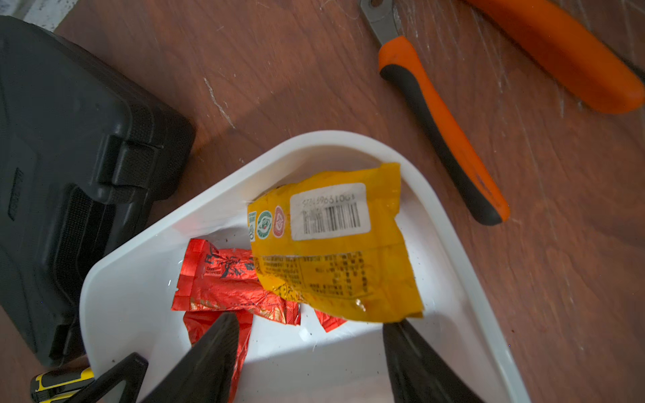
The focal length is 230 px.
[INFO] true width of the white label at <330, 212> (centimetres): 2
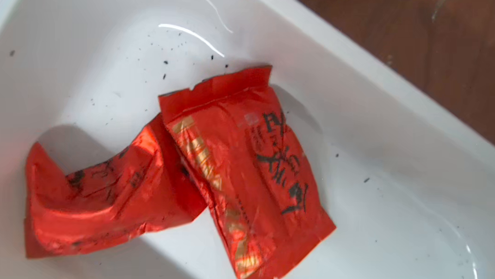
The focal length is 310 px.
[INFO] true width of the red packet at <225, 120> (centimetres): 5
